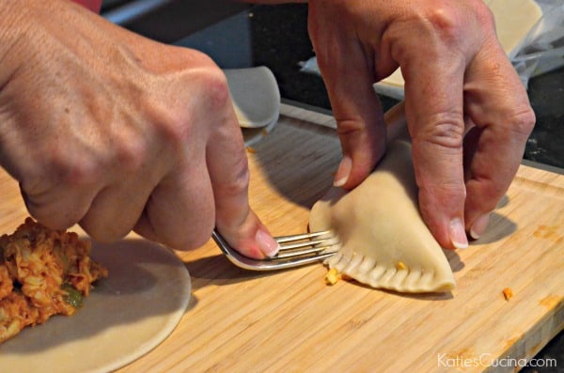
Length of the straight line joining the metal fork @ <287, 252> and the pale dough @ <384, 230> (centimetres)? 4 centimeters.
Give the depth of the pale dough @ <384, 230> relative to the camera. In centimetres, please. 50 centimeters.
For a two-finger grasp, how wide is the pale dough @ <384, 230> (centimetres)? 5 centimeters.
